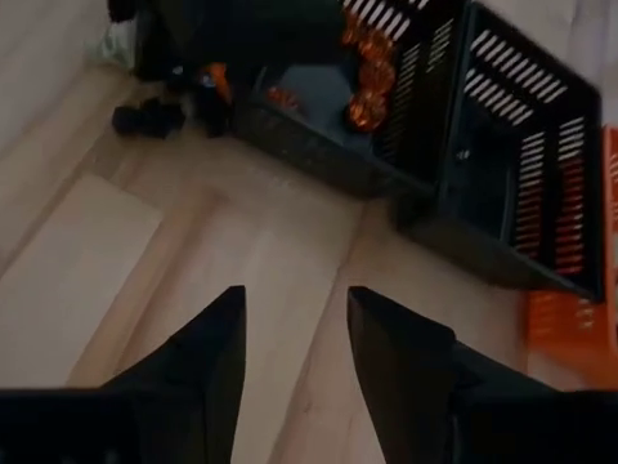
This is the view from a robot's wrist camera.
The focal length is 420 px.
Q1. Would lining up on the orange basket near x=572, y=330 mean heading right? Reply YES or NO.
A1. YES

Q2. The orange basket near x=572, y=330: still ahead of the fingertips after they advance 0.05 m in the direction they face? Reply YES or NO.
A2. YES

